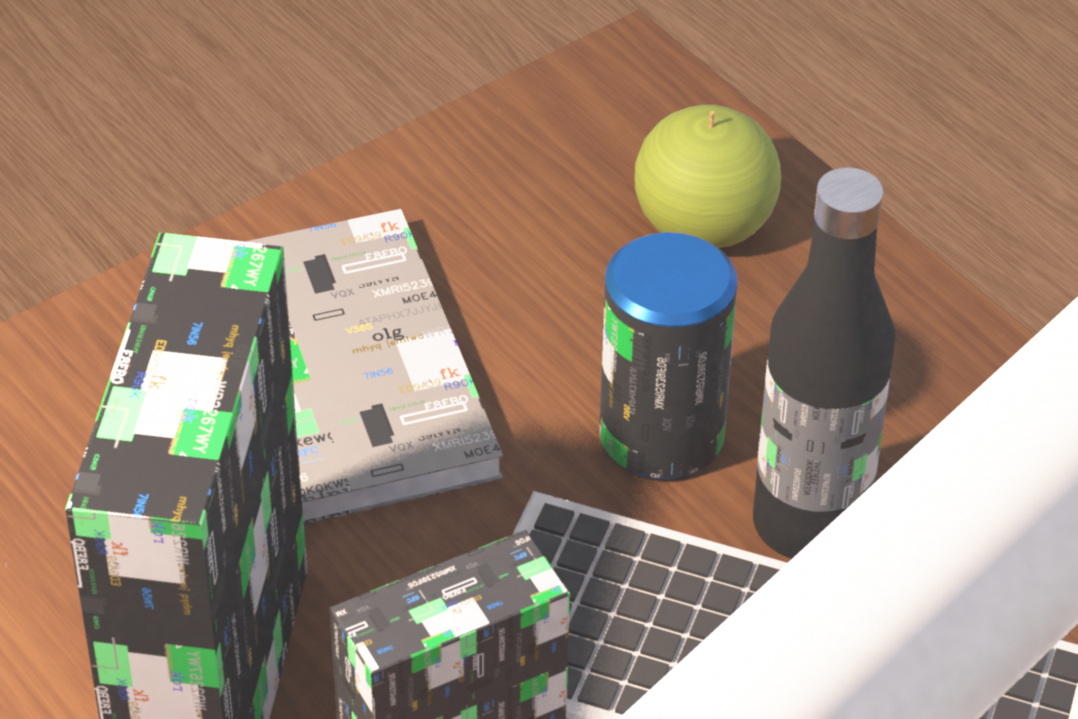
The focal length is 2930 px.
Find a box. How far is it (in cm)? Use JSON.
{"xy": [194, 492], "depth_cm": 121.3}
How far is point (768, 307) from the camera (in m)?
1.62
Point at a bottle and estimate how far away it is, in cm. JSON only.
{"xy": [825, 373], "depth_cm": 139.0}
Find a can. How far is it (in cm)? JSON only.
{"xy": [666, 354], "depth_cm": 145.5}
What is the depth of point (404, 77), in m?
2.99
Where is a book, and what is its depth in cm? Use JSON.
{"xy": [376, 373], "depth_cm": 155.3}
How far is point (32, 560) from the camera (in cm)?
148.5
